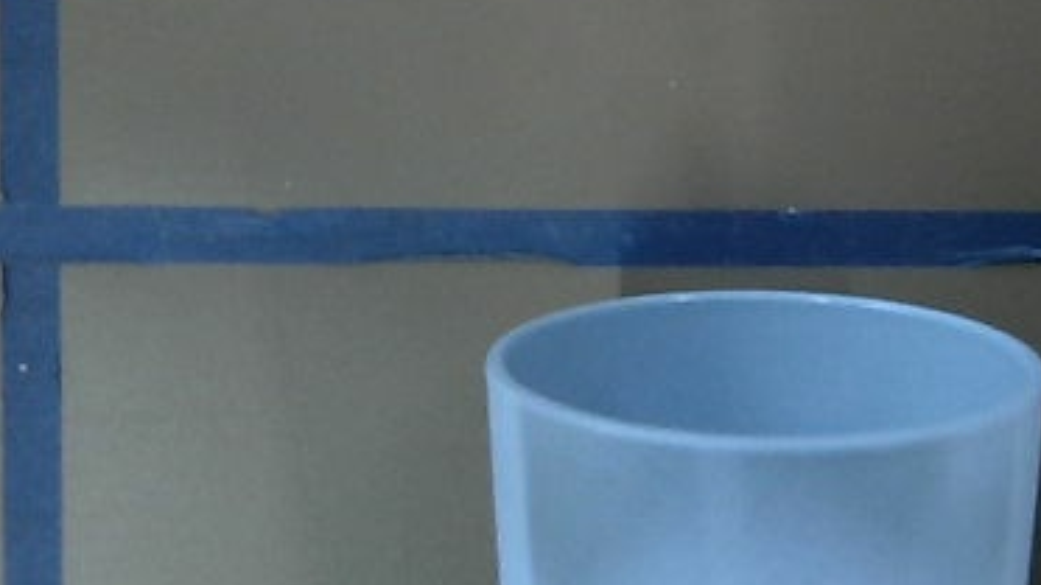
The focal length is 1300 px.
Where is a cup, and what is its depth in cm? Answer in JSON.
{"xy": [762, 491], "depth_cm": 15.3}
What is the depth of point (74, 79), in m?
0.219
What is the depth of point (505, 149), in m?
0.222
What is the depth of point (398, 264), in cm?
22.2
